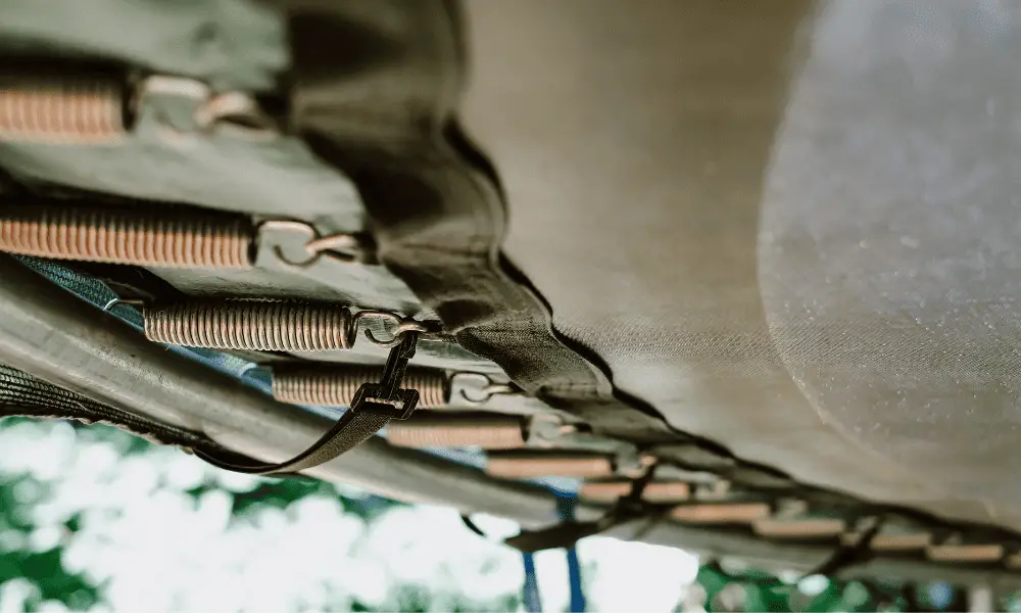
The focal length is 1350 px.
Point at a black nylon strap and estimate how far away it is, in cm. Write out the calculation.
Location: (350, 420)
Edges: (234, 471), (414, 355)
Span in pixels = √((414 − 234)² + (471 − 355)²) = 214 px
Actual span ≈ 11.6 cm
Depth = focal length × actual span ÷ span in pixels = 1350 × 11.6 ÷ 214 = 73.2 cm
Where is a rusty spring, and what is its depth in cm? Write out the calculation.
Location: (263, 326)
Edges: (145, 322), (419, 324)
Span in pixels = √((419 − 145)² + (324 − 322)²) = 274 px
Actual span ≈ 14.1 cm
Depth = focal length × actual span ÷ span in pixels = 1350 × 14.1 ÷ 274 = 69.5 cm
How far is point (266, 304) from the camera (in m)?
0.693
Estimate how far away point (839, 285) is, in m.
0.645
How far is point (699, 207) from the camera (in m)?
0.580
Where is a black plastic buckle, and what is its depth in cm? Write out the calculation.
Location: (391, 383)
Edges: (378, 411), (416, 332)
Span in pixels = √((416 − 378)² + (411 − 332)²) = 88 px
Actual span ≈ 4.7 cm
Depth = focal length × actual span ÷ span in pixels = 1350 × 4.7 ÷ 88 = 72.1 cm
